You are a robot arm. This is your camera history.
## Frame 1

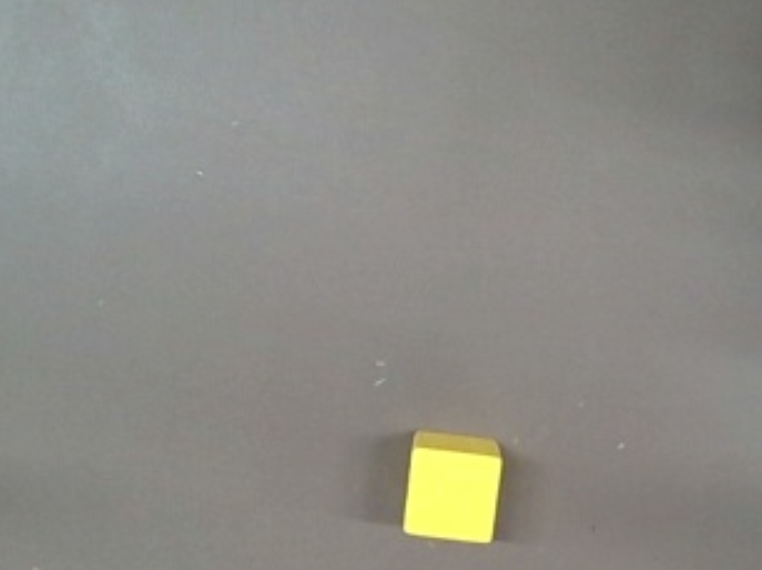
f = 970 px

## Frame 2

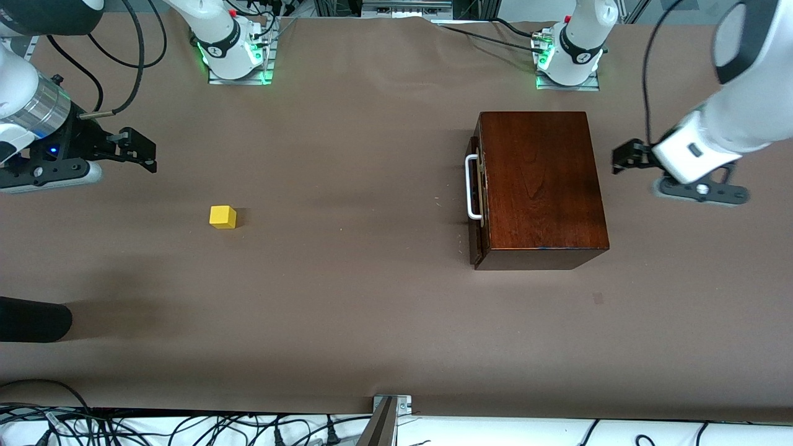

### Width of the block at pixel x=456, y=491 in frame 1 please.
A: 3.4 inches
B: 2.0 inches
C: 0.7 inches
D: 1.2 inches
B

